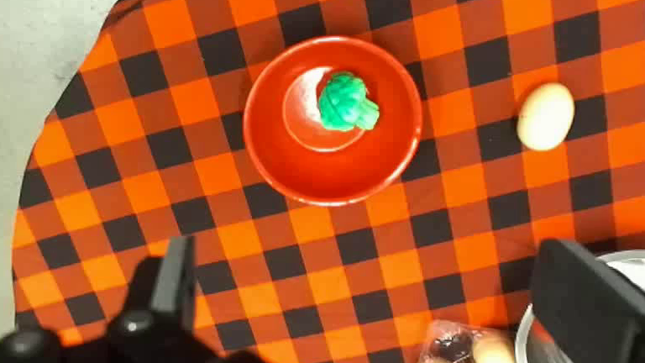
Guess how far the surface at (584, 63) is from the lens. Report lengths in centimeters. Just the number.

63.1

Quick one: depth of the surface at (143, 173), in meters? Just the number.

0.658

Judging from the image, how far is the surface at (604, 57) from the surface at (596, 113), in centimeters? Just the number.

5.6

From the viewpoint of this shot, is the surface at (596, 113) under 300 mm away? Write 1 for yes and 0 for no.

0

